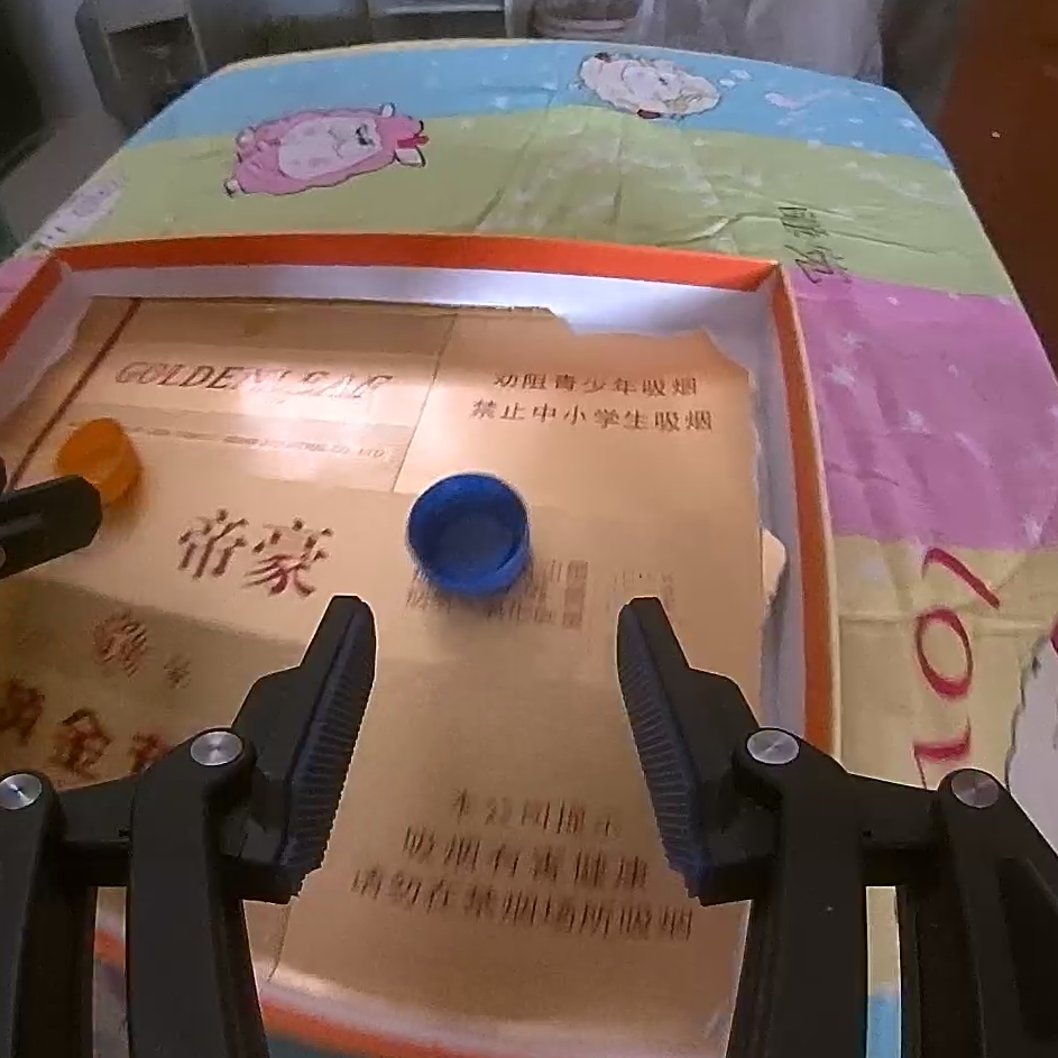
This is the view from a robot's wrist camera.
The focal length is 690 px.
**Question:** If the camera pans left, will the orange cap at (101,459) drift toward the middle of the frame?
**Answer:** yes

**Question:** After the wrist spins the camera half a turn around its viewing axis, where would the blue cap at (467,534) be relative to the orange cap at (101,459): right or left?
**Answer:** left

